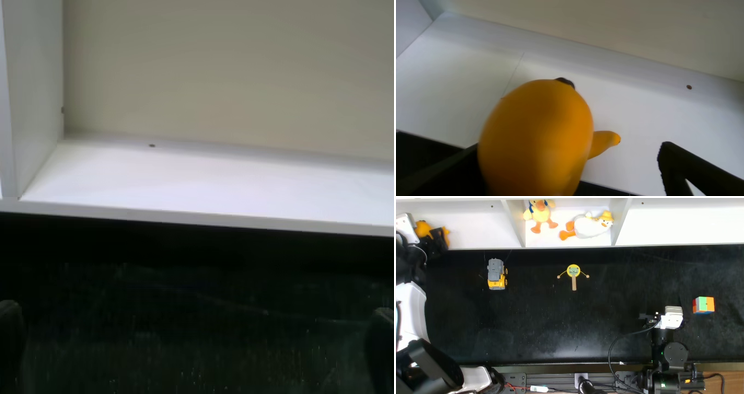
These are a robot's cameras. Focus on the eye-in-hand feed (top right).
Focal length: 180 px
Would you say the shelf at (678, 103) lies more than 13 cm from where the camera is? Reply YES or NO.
YES
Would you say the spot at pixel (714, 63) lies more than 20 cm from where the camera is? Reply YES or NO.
YES
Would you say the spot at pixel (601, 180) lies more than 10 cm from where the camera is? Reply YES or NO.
YES
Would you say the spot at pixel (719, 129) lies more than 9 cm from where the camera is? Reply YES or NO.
YES
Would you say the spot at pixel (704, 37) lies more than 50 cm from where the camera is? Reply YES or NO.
NO
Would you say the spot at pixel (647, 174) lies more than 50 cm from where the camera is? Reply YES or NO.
NO
